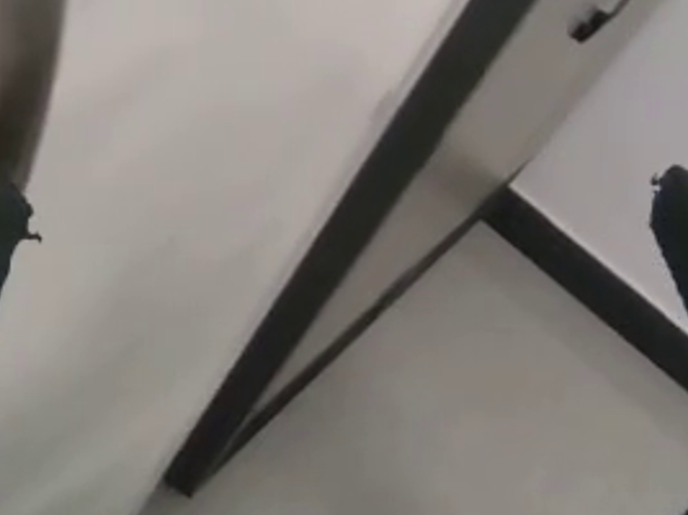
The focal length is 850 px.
[request] What's nearer the camera in this picture, the point at (686, 137) or the point at (568, 307)?
[reply] the point at (686, 137)
[request] distance camera the point at (521, 199)
Use cm. Don't use digits.
[reply] one hundred thirty-seven centimetres
[request] How far away does the point at (617, 222) sit from the point where this was shot (cm)? Don't use digits.
[reply] one hundred thirty-one centimetres
[request] Let me know the depth of the point at (601, 209). Use cm. Don't use digits.
[reply] one hundred thirty-one centimetres
